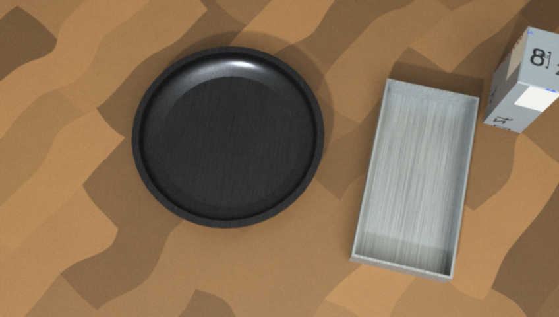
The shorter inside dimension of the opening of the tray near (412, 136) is 62 mm.
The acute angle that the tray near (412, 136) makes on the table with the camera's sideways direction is 77 degrees.
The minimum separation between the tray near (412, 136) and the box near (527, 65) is 9 mm.
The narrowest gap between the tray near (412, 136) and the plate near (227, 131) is 33 mm.
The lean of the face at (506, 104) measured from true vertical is 0 degrees.
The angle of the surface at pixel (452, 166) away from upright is 90 degrees.
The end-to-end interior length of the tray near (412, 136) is 125 mm.
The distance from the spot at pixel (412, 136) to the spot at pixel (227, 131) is 131 mm.
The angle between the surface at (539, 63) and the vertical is 90 degrees.
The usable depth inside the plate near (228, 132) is 14 mm.
